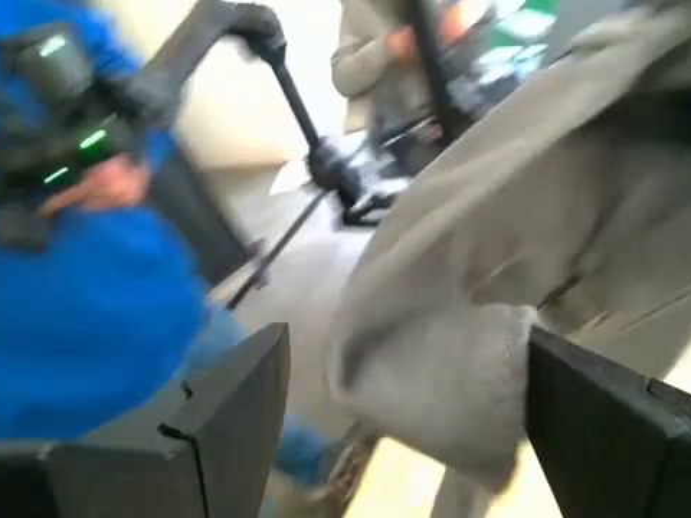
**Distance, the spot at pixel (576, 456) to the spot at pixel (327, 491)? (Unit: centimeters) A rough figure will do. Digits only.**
50

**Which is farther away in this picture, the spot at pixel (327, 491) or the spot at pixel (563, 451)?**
spot at pixel (327, 491)

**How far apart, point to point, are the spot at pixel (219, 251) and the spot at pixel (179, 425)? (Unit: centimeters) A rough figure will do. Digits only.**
270

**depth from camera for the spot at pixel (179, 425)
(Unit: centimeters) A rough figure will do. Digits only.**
6

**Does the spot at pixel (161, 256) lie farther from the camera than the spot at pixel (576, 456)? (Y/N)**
Y

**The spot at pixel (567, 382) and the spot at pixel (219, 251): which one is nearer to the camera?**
spot at pixel (567, 382)

